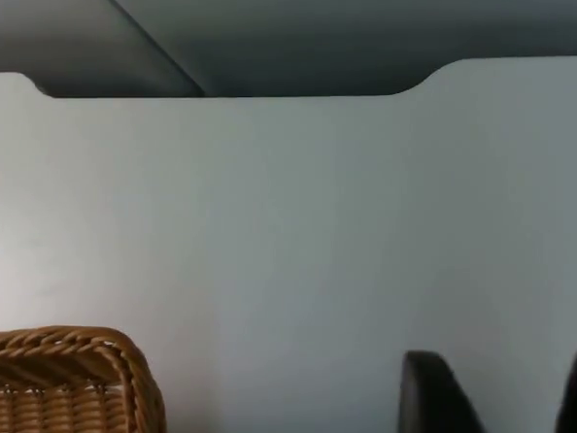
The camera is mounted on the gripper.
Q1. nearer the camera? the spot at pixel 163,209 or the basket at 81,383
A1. basket at 81,383

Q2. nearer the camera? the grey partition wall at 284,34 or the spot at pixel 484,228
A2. spot at pixel 484,228

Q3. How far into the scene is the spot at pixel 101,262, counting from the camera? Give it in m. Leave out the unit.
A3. 0.532

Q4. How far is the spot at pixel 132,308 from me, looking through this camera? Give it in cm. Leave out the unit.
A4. 51.0

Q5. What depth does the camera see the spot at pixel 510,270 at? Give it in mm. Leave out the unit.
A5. 423

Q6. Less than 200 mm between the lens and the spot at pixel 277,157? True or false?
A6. false

